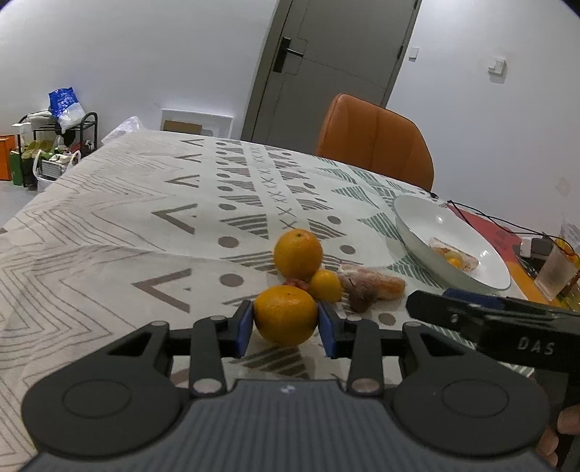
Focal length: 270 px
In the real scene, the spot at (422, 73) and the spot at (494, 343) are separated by 171.6 cm, point to point.
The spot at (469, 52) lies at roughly 86.2 cm from the camera.
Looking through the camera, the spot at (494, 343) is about 10.1 cm away.
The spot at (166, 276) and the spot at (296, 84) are 162.6 cm apart.
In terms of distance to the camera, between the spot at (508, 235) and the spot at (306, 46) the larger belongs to the spot at (306, 46).
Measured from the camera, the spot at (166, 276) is 18.5 cm away.
